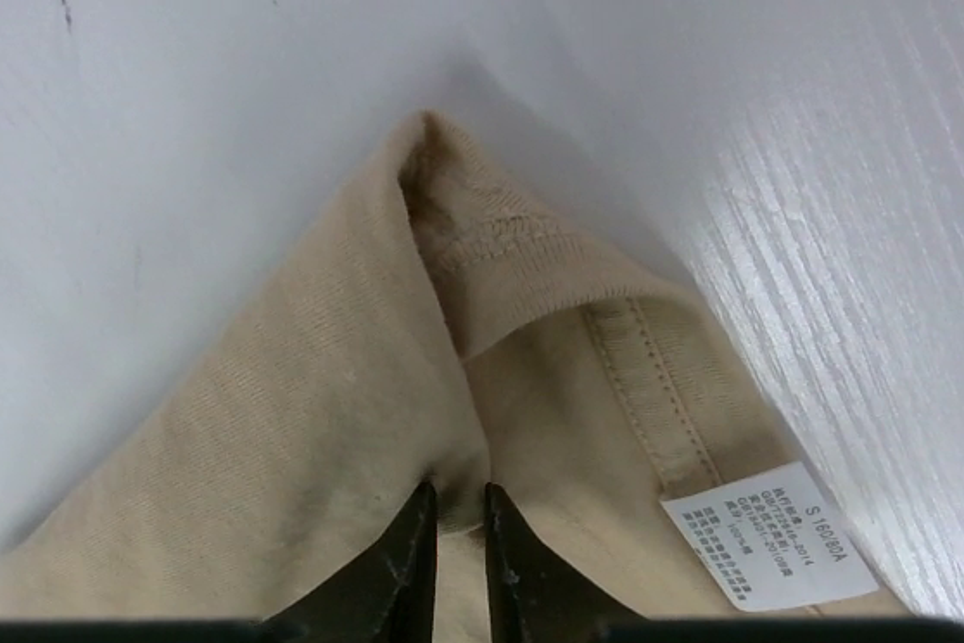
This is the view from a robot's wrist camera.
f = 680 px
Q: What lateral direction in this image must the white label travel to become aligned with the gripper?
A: left
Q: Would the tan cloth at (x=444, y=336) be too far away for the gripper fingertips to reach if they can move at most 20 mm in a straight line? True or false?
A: true
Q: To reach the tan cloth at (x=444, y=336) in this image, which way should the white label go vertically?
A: up
